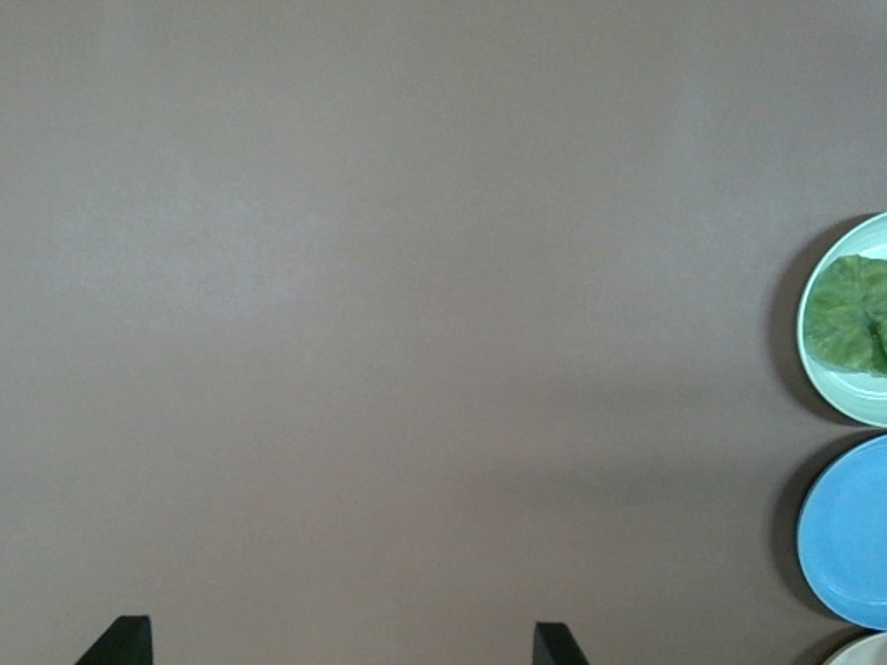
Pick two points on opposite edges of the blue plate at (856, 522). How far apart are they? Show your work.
Actual size ≈ 16.6 cm
Edge pixels: (855, 448), (855, 622)
Size in the image = 622 - 448 = 174 px
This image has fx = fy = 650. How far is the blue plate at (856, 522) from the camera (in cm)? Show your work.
Depth = focal length · actual size / size in the image = 650 · 16.6 / 174 = 62.0 cm
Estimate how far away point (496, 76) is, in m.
0.579
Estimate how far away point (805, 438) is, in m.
0.623
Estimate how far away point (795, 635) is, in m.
0.654
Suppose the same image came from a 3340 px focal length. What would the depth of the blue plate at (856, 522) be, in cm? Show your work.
Depth = focal length · actual size / size in the image = 3340 · 16.6 / 174 = 318.6 cm
